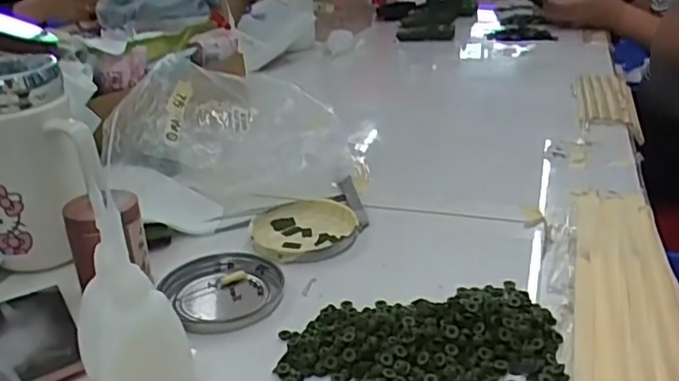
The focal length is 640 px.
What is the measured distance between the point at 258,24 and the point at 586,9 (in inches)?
23.00

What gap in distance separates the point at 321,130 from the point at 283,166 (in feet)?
0.180

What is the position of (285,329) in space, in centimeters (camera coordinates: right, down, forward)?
(-3.2, 8.2, 37.5)

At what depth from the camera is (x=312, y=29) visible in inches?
43.17

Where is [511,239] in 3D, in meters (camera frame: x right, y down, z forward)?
(0.130, 0.037, 0.482)

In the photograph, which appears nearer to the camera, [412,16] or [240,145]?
[240,145]

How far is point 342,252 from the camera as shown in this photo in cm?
46.3

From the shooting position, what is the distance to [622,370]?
0.324 meters

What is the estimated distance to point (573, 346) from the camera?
13.40 inches

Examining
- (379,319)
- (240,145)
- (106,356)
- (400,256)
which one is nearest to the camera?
(106,356)

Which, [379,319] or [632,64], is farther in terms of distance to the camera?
[632,64]

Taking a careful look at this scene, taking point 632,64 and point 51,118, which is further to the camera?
point 632,64

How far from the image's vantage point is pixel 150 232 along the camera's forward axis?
1.557 feet

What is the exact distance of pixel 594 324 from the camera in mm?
361

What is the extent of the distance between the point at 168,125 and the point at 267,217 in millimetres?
119

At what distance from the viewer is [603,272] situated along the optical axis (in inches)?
16.24

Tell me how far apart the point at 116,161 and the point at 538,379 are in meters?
0.366

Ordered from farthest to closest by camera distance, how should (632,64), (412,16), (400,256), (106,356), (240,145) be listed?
(632,64) → (412,16) → (240,145) → (400,256) → (106,356)

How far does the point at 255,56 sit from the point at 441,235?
602 mm

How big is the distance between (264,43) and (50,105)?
600 millimetres

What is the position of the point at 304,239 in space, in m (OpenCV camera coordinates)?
(-0.026, 0.037, 0.474)

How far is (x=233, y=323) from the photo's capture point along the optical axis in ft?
1.258

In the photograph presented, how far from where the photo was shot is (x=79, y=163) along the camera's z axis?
42.0 centimetres
